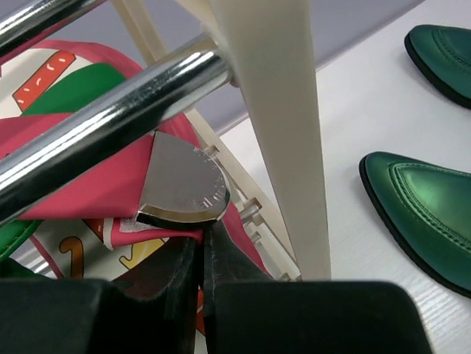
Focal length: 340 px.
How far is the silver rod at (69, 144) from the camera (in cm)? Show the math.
Physical size ≈ 1.0 cm
Edge pixels: (57, 125), (86, 170)
Size in the image = sqrt((86 - 57)^2 + (170 - 125)^2) = 54 px
Distance = focal length * physical size / size in the image = 340 * 1.0 / 54 = 6.3 cm
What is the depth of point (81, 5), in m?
0.098
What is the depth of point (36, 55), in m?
0.155
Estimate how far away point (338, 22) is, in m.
0.507
